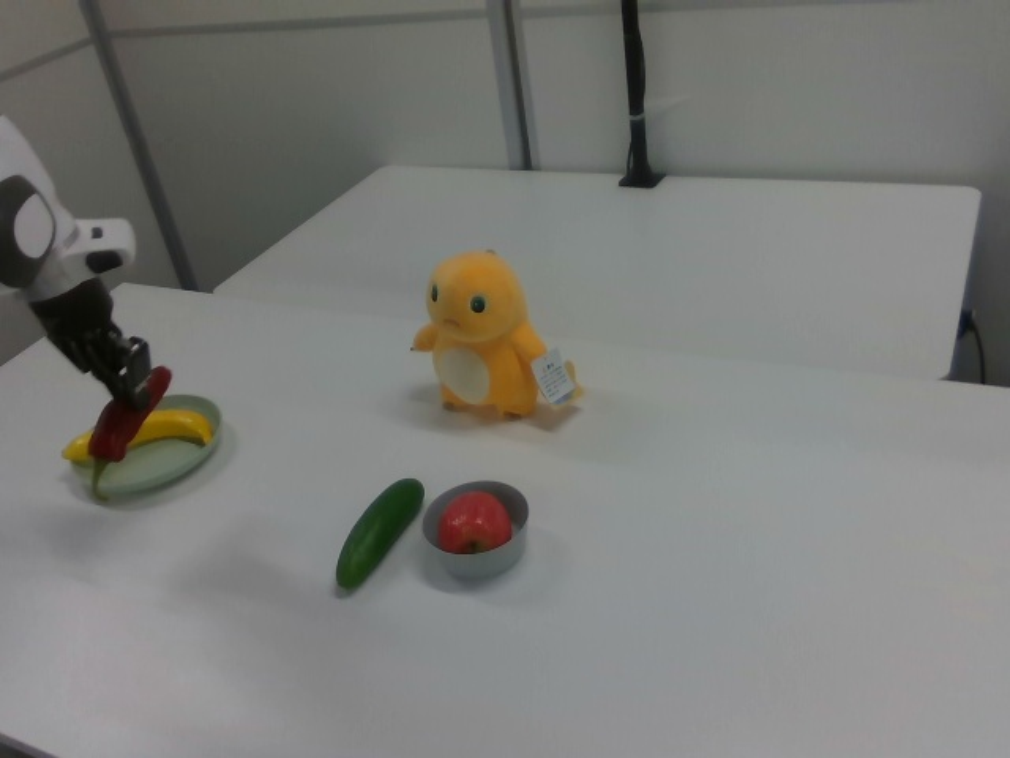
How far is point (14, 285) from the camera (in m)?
0.85
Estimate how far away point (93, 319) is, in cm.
99.9
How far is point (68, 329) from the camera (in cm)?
99.2
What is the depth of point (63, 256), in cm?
94.2
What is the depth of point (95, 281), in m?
0.99
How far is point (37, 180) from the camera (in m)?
0.91
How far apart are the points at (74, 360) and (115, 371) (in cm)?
6.9
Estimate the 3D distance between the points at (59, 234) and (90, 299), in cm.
7.9
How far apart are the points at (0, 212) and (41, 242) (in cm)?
4.9
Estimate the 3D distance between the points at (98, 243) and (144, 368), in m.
0.16
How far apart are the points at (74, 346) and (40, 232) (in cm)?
20.0
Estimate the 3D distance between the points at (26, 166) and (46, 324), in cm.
17.5
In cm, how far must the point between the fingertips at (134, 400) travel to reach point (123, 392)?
1.7
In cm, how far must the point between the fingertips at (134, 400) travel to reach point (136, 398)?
2.7
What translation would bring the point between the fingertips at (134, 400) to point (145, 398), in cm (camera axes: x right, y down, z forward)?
2.0, -0.2, -2.0
